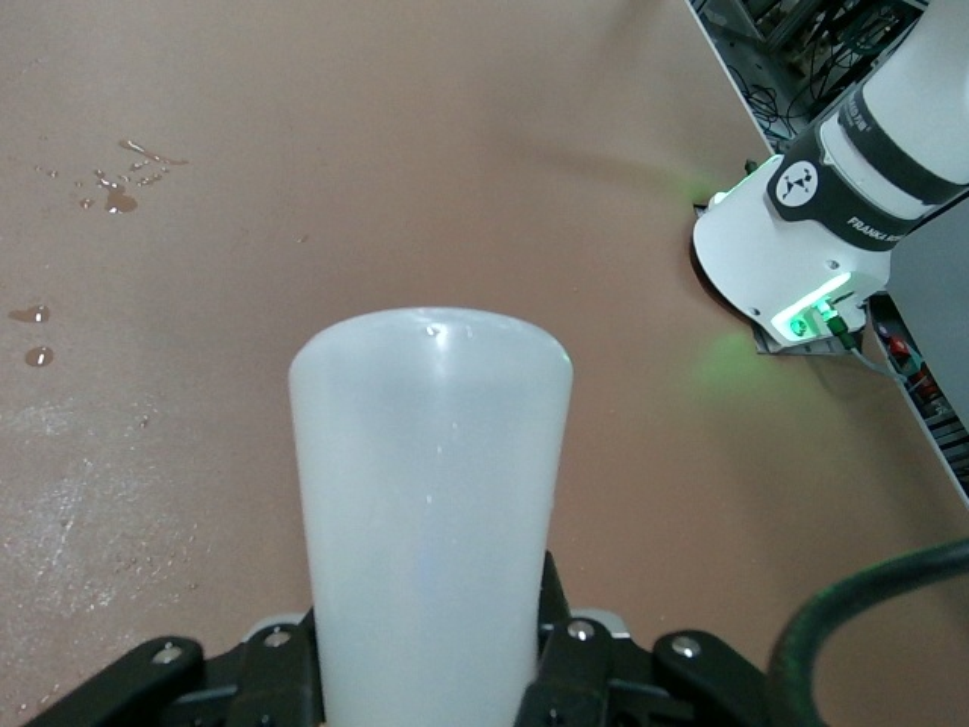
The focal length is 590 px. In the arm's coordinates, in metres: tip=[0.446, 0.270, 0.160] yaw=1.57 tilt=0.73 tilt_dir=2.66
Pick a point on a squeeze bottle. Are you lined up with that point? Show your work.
Squeeze bottle: pixel (430, 499)
Spot straight below the gripper: (449, 579)
Error right in the image ~ -0.023 m
Error up in the image ~ 0.005 m
Image right, in the arm's axes = (cos(yaw), sin(yaw)) = (cos(1.57), sin(1.57)) = (0.001, 1.000)
Image up, in the arm's axes = (-sin(yaw), cos(yaw)) = (-1.000, 0.001)
Move = error right * image right + error up * image up = -0.023 * (0.001, 1.000) + 0.005 * (-1.000, 0.001) = (-0.005, -0.023) m
Target = tip + move = (0.446, 0.270) + (-0.005, -0.023) = (0.441, 0.247) m
Length of the move = sqrt((-0.005)**2 + (-0.023)**2) = 0.024 m
Lined up (within 0.02 m)? 0.024 >= 0.02, so no
